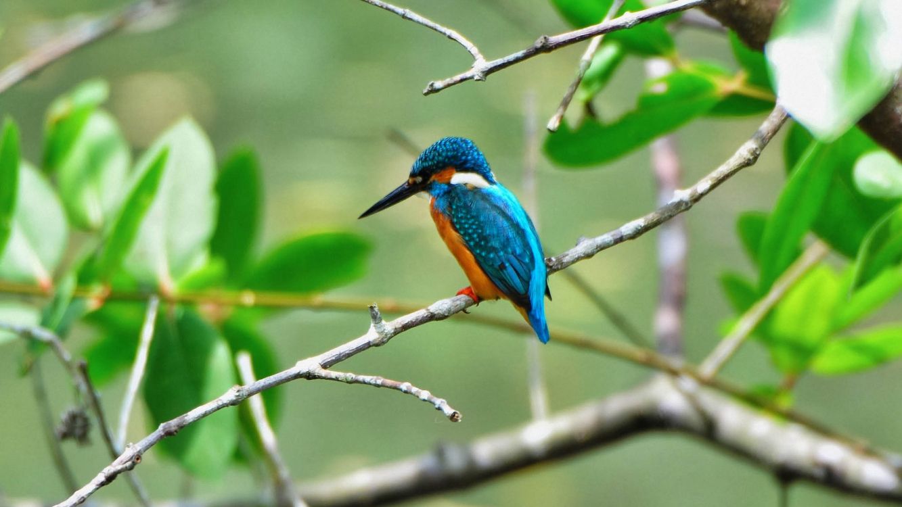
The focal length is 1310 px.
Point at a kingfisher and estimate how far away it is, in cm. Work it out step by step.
Position in the image: (479, 227)
Edges: (425, 149), (547, 341)
Size in the image = √((547 − 425)² + (341 − 149)²) = 227 px
Physical size ≈ 12.5 cm
Depth = focal length × physical size ÷ size in the image = 1310 × 12.5 ÷ 227 = 72.1 cm
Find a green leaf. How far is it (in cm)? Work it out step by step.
Position in the image: (638, 122)
Edges: (551, 159), (715, 84)
Size in the image = √((715 − 551)² + (159 − 84)²) = 180 px
Physical size ≈ 9.1 cm
Depth = focal length × physical size ÷ size in the image = 1310 × 9.1 ÷ 180 = 66.2 cm
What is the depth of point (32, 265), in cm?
70.8
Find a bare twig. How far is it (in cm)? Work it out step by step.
Position in the image: (534, 211)
Edges: (528, 92), (536, 420)
Size in the image = √((536 − 528)² + (420 − 92)²) = 328 px
Physical size ≈ 19.7 cm
Depth = focal length × physical size ÷ size in the image = 1310 × 19.7 ÷ 328 = 78.7 cm
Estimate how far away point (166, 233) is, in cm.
71.8
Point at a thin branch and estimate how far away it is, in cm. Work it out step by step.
Position in the image: (669, 237)
Edges: (661, 59), (674, 355)
Size in the image = √((674 − 661)² + (355 − 59)²) = 296 px
Physical size ≈ 19.6 cm
Depth = focal length × physical size ÷ size in the image = 1310 × 19.6 ÷ 296 = 86.7 cm
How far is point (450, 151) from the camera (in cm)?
75.4
